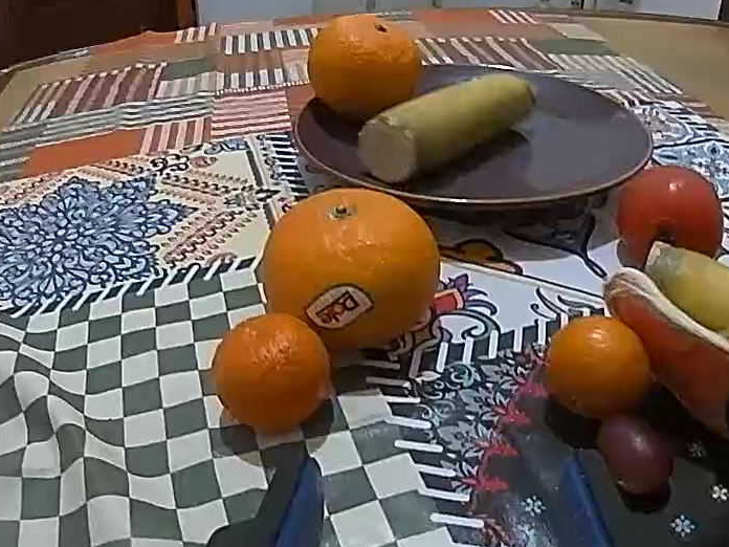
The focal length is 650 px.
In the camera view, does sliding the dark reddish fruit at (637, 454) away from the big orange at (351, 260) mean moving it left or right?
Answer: right
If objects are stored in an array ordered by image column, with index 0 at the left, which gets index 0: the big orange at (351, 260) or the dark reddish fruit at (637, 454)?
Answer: the big orange
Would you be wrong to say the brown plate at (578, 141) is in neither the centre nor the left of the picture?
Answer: no
